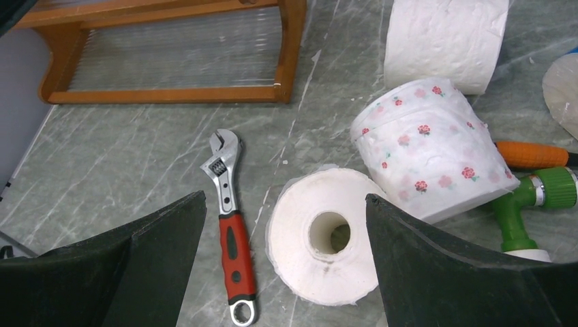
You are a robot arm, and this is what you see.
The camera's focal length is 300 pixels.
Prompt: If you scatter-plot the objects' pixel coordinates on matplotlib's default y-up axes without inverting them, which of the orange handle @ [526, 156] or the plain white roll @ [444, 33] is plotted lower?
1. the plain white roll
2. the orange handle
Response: 1

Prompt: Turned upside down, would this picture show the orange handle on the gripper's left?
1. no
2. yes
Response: 2

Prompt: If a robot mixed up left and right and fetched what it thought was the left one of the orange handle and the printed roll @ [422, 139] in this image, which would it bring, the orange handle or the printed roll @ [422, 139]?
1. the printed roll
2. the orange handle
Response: 2

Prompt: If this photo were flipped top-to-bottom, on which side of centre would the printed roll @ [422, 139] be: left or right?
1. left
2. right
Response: 2

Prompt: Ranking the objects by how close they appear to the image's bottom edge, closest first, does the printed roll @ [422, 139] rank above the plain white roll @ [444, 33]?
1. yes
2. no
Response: 1

